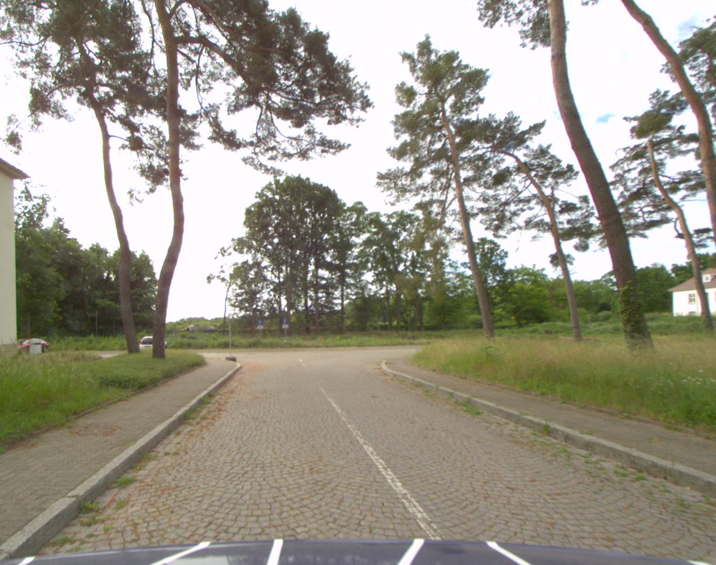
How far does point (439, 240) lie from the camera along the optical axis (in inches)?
1209

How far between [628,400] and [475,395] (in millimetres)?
3218

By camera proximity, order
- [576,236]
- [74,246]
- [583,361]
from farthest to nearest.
[74,246] > [576,236] > [583,361]

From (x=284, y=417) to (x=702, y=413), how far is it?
21.0 ft

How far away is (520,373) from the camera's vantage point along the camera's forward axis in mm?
11450

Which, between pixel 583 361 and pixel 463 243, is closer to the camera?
pixel 583 361

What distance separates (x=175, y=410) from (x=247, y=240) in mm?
65606

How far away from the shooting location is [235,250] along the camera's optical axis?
71743mm

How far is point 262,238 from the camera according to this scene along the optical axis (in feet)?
242

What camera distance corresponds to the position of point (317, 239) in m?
70.4

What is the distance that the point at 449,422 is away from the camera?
26.4 feet

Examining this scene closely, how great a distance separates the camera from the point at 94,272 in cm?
6503

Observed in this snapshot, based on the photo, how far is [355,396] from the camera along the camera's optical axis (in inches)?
429

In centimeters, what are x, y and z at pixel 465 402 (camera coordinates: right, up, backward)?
(229, -272, -966)

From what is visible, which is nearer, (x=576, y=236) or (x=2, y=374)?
(x=2, y=374)

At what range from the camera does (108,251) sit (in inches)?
2577

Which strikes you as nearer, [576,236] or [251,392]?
[251,392]

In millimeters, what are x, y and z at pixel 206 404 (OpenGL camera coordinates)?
(-3687, -2937, -9307)

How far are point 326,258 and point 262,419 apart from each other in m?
62.9

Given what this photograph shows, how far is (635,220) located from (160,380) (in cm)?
4321

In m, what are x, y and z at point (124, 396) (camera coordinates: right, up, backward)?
(-5.56, -2.65, -8.80)

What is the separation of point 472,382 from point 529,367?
7.60ft

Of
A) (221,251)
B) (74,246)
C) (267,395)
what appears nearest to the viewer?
(267,395)
